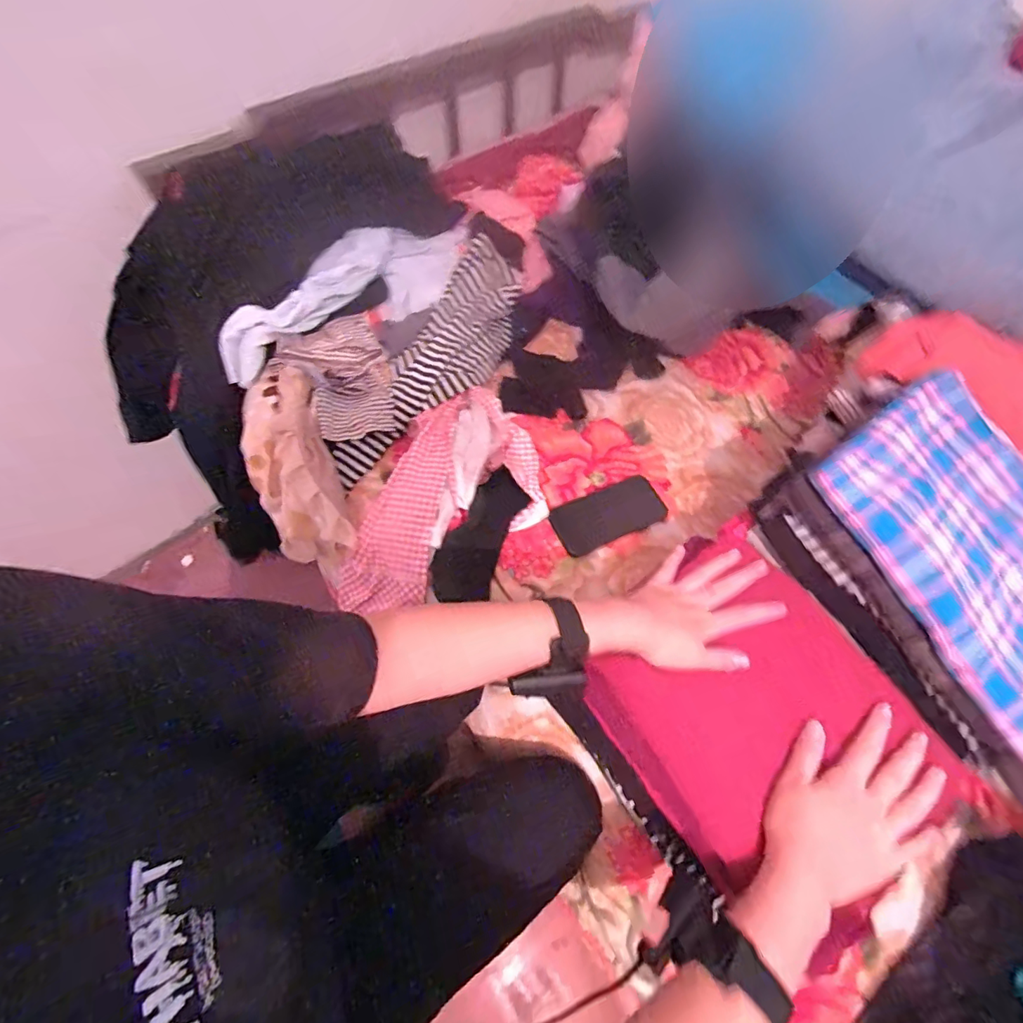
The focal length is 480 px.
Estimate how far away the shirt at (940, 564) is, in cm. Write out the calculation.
Edges: (814, 469), (1022, 759)
Physical size across the view ~ 34.1 cm
Size in the image = sqrt((1022 - 814)**2 + (759 - 469)**2) = 357 px
Distance = focal length * physical size / size in the image = 480 * 34.1 / 357 = 45.8 cm
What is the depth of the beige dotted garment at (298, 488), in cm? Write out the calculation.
Edges: (265, 369), (333, 585)
Physical size across the view ~ 31.9 cm
Size in the image = sqrt((333 - 265)**2 + (585 - 369)**2) = 226 px
Distance = focal length * physical size / size in the image = 480 * 31.9 / 226 = 67.8 cm
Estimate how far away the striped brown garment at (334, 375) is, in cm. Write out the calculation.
Edges: (319, 328), (360, 439)
Physical size across the view ~ 17.3 cm
Size in the image = sqrt((360 - 319)**2 + (439 - 328)**2) = 118 px
Distance = focal length * physical size / size in the image = 480 * 17.3 / 118 = 70.4 cm
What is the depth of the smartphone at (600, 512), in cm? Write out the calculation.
Edges: (557, 537), (657, 494)
Physical size across the view ~ 15.6 cm
Size in the image = sqrt((657 - 557)**2 + (537 - 494)**2) = 109 px
Distance = focal length * physical size / size in the image = 480 * 15.6 / 109 = 68.7 cm
